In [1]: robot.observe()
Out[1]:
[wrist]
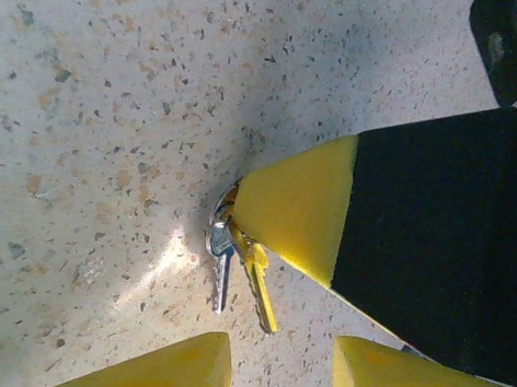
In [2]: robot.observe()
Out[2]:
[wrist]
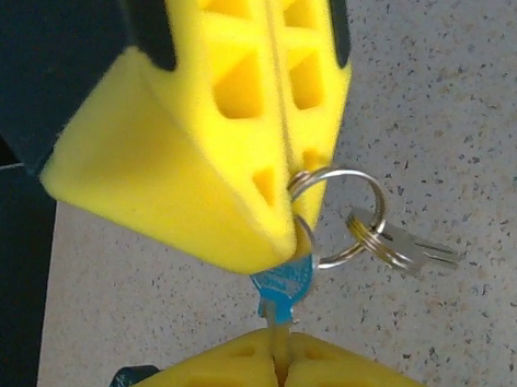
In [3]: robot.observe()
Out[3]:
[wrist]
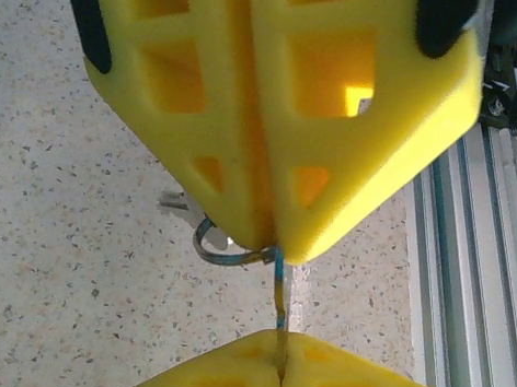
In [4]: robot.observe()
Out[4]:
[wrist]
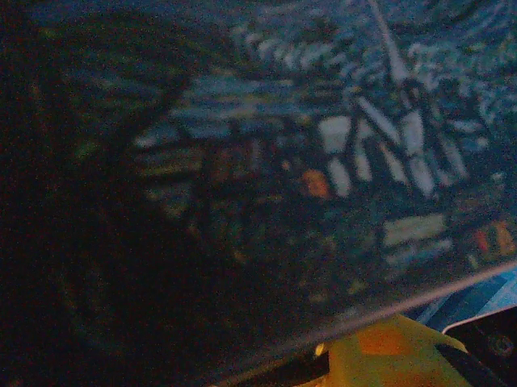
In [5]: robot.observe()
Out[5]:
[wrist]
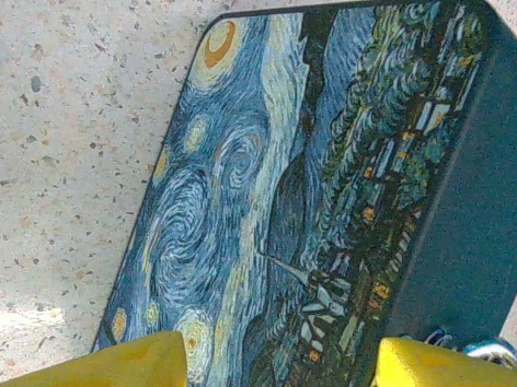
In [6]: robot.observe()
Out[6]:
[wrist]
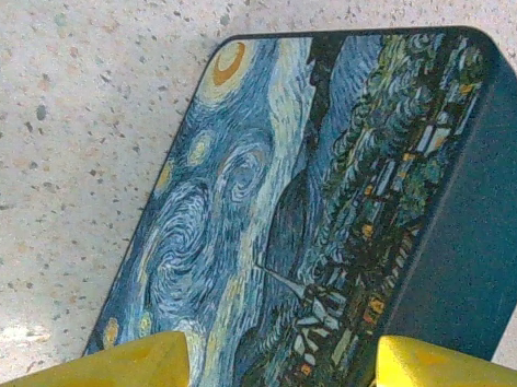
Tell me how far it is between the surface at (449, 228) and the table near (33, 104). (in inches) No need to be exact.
Around 6 inches
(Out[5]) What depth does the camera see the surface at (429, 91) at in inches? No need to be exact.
Around 4 inches
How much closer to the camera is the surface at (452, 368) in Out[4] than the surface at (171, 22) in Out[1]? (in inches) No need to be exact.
2 inches
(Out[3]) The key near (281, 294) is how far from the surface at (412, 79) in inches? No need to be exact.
Around 2 inches
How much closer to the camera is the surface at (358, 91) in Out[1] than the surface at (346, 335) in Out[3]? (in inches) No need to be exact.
3 inches
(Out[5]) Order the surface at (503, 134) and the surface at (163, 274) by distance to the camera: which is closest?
The surface at (503, 134)
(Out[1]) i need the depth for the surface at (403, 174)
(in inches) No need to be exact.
Around 4 inches
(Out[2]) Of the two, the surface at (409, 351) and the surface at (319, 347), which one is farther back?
The surface at (409, 351)
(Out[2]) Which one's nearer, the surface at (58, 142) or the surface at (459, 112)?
The surface at (58, 142)
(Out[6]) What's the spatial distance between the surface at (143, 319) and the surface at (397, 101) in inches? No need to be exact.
Around 5 inches
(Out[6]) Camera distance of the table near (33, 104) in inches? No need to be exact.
Around 6 inches
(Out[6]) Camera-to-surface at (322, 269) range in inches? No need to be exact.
Around 4 inches
